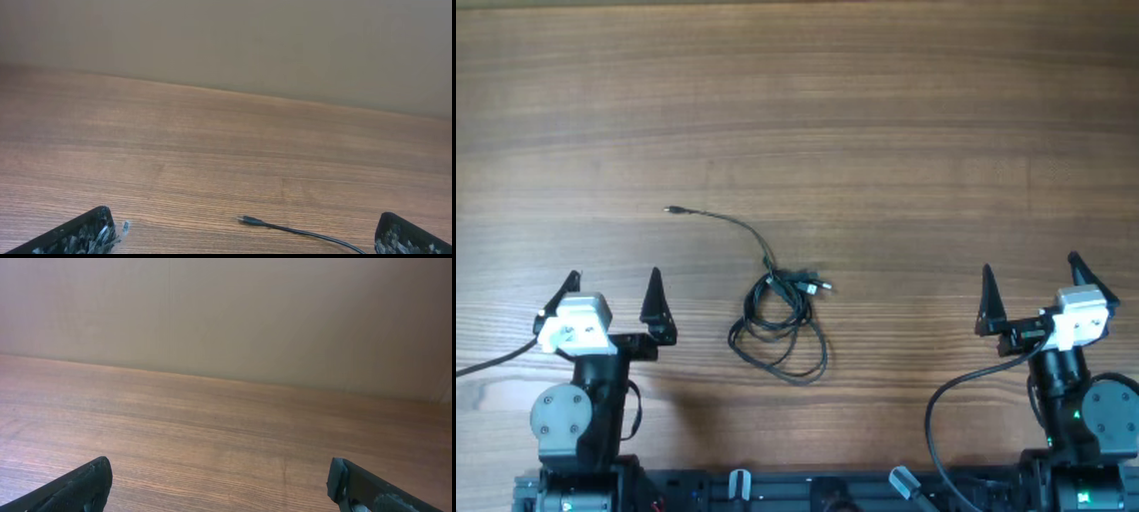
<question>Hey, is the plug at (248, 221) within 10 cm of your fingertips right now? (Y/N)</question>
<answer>N</answer>
